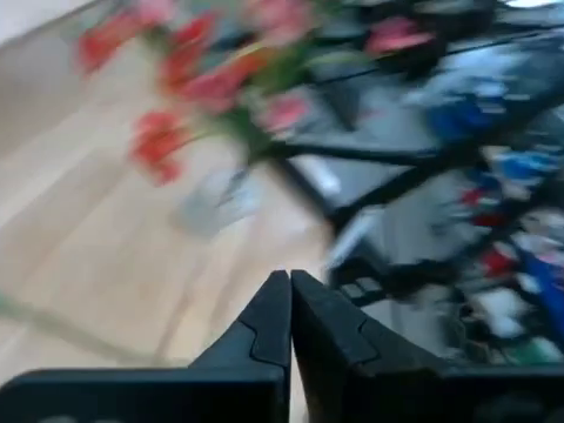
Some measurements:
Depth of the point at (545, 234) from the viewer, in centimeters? 340.2 cm.
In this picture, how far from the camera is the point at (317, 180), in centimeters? 84.1 cm.
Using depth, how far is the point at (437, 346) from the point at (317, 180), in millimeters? 2834 mm.
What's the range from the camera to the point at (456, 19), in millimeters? 370 mm.
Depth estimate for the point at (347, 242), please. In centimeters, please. 75.6 cm.
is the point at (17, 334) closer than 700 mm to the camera Yes.
